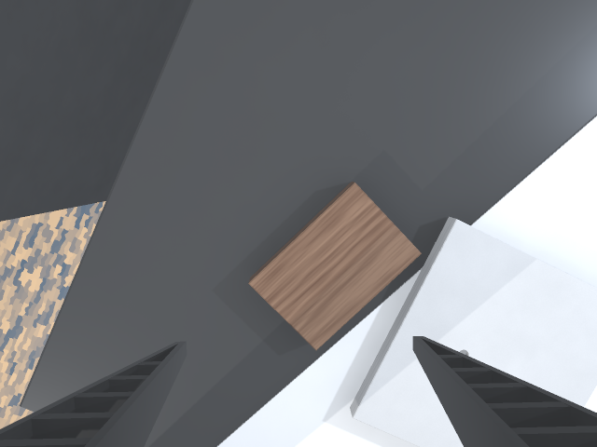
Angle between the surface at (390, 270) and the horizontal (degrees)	0
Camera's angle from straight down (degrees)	8
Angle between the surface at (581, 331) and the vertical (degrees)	90
